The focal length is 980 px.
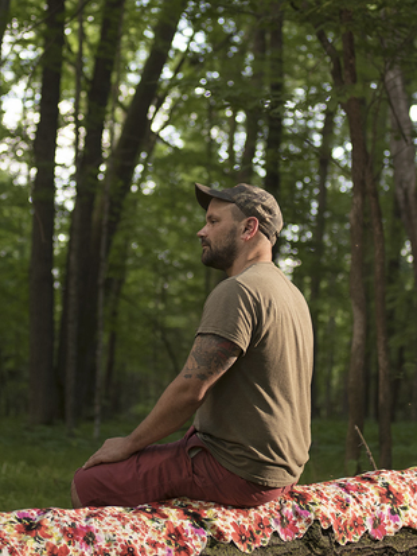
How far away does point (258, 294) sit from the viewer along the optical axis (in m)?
3.90

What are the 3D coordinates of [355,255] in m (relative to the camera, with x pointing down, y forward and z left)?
(-0.19, 7.82, -1.17)

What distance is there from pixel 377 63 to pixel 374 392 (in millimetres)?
19804

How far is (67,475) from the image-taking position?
869cm

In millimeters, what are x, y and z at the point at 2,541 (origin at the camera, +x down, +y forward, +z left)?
(906, 3503, 717)

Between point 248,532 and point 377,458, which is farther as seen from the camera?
point 377,458

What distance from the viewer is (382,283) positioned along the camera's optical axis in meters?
7.38

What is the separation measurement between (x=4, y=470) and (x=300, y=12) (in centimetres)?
455

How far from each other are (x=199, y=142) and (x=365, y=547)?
58.7ft

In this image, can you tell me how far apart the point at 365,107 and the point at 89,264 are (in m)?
7.82

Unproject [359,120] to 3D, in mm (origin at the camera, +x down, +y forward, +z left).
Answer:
(-1250, 7719, -1200)

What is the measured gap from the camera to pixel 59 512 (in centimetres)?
375

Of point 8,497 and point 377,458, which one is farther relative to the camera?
point 377,458

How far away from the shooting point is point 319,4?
22.0ft

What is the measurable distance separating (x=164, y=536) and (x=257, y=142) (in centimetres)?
1432

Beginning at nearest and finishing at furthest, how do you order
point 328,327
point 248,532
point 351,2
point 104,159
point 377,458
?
point 248,532 → point 351,2 → point 377,458 → point 104,159 → point 328,327

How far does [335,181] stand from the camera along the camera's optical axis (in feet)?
79.7

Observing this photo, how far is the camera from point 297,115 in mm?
15429

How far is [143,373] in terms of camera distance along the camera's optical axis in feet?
98.5

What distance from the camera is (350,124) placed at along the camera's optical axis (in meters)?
7.76

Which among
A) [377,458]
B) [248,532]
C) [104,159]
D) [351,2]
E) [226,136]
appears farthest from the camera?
[226,136]

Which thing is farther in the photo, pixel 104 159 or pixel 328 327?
pixel 328 327

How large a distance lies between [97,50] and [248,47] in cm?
420
